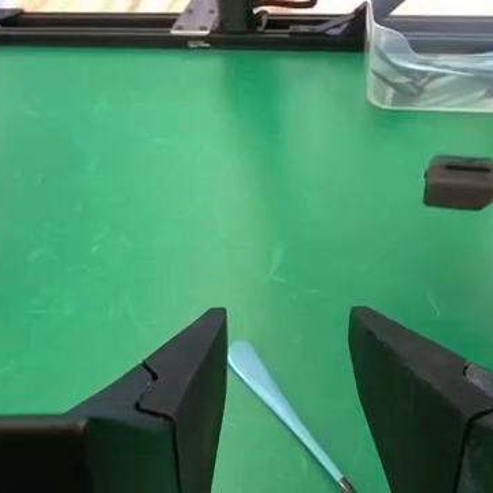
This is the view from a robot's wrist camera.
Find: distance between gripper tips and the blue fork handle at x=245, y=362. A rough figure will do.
7 in
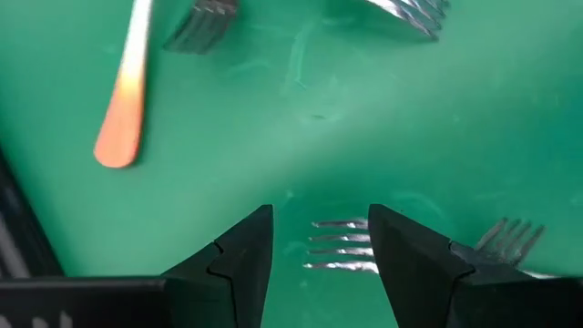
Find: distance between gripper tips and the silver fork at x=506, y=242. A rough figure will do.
4 in
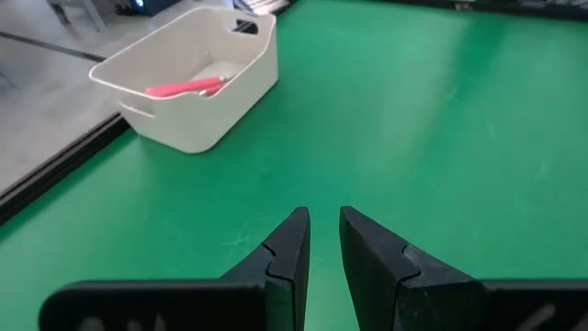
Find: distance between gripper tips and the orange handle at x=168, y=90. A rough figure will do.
10 in
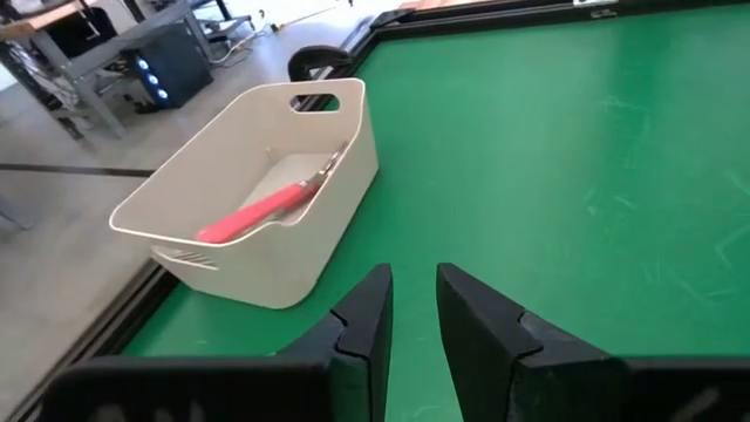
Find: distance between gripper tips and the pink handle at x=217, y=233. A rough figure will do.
6 in
